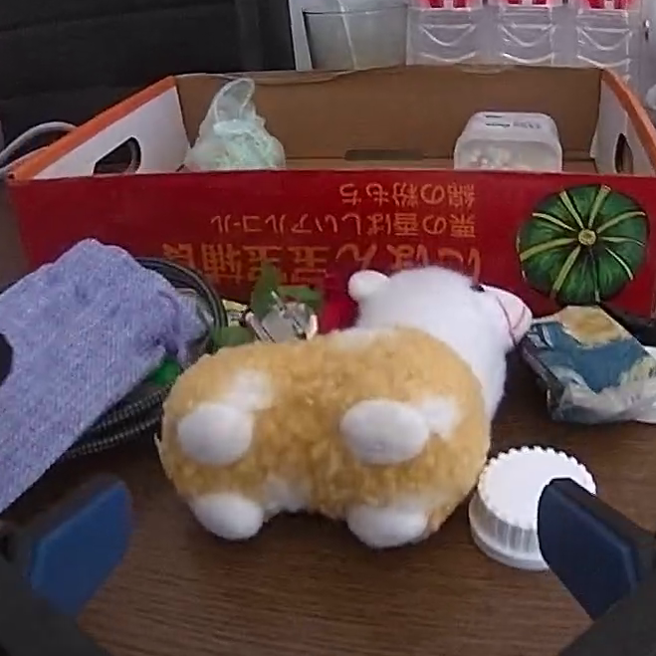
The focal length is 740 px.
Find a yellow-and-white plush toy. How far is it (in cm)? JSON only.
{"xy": [364, 423], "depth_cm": 19.4}
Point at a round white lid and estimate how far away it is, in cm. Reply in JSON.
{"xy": [503, 514], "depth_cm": 20.7}
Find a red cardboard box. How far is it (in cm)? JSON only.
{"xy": [364, 190], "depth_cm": 31.3}
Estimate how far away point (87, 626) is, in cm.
19.8
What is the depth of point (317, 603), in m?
0.204
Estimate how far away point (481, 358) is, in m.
0.230
